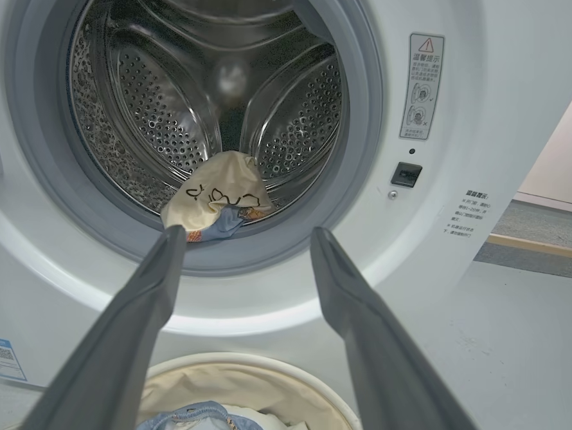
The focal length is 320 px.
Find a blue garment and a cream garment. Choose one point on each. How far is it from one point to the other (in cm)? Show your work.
Blue garment: at (200, 420), depth ≈ 36.0 cm
Cream garment: at (223, 183), depth ≈ 44.5 cm
Gap across the image ≈ 27.8 cm
Depth gap = 44.5 - 36.0 = 8.5 cm
Straight-line distance = √(gap across the image² + depth gap²) = √(27.8² + 8.5²) = 29.1 cm
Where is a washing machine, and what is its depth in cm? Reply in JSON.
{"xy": [52, 90], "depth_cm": 29.4}
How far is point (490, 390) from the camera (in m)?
0.665
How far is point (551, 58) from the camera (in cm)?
22.3
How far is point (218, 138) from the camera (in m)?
0.665
